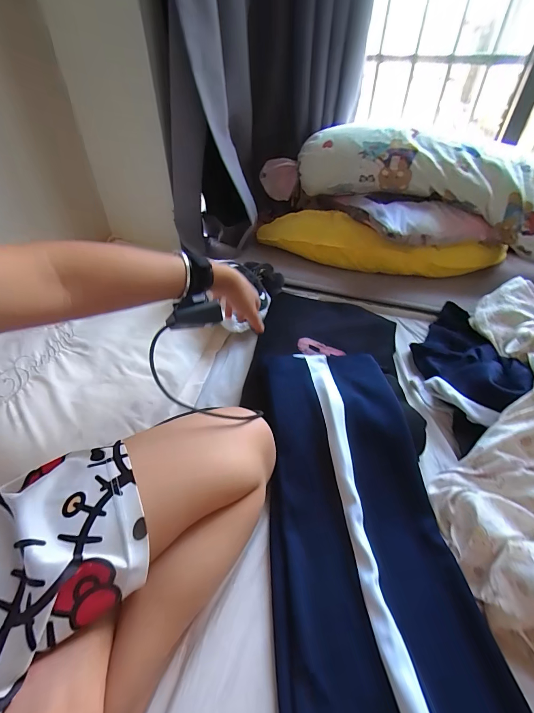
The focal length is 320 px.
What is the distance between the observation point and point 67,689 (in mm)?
270

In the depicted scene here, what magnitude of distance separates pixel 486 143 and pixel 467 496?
1056 mm

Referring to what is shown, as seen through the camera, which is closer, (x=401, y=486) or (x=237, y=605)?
(x=237, y=605)

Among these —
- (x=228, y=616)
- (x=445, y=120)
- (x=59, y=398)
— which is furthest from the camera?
(x=445, y=120)

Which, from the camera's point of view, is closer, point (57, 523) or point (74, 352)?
point (57, 523)

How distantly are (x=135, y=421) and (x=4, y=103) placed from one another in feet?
3.16

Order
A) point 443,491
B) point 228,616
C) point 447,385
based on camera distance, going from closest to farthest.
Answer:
point 228,616
point 443,491
point 447,385

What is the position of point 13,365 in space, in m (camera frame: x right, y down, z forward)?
(-0.431, 0.016, 0.550)

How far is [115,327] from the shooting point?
640 mm

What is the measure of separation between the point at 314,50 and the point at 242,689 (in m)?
1.27

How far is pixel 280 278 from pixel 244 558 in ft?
1.98

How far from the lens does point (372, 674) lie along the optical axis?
33.0cm

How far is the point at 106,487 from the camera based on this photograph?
34.0 centimetres

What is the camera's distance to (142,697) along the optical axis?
30.9cm

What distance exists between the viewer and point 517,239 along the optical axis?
0.78 meters

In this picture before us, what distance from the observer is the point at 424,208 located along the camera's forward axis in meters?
0.78

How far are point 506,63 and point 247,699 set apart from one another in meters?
1.50

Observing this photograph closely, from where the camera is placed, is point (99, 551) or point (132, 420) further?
point (132, 420)

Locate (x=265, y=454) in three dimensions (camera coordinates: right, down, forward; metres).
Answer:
(-0.001, 0.134, 0.440)

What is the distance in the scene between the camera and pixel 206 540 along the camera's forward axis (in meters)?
0.36

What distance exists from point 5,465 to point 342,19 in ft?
3.87

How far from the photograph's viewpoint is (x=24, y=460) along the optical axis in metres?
0.45

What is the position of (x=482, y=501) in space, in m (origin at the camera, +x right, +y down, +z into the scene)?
(0.280, 0.188, 0.420)
